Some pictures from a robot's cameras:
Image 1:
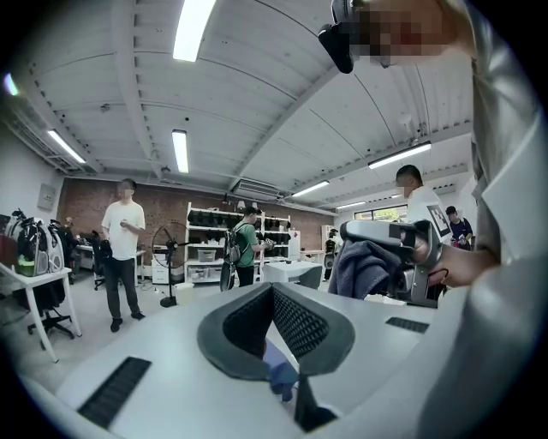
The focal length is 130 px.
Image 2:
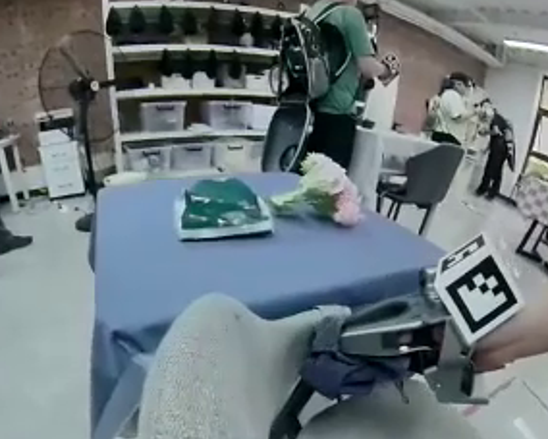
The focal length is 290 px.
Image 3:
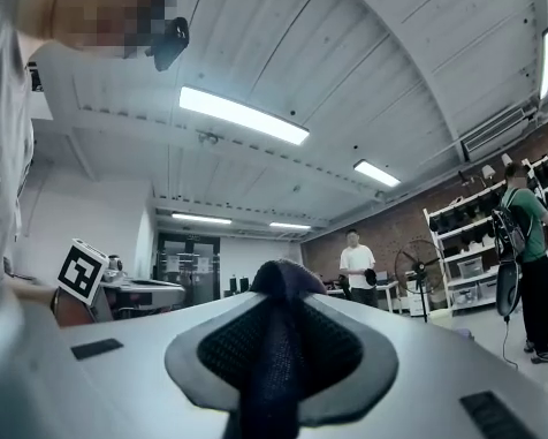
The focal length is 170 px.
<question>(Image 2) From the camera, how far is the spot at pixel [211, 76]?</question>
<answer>298 centimeters</answer>
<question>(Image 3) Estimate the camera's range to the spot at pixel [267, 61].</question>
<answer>123 centimeters</answer>
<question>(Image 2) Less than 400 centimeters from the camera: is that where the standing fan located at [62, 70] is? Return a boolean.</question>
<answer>True</answer>
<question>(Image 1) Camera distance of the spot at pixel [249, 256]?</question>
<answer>169 centimeters</answer>
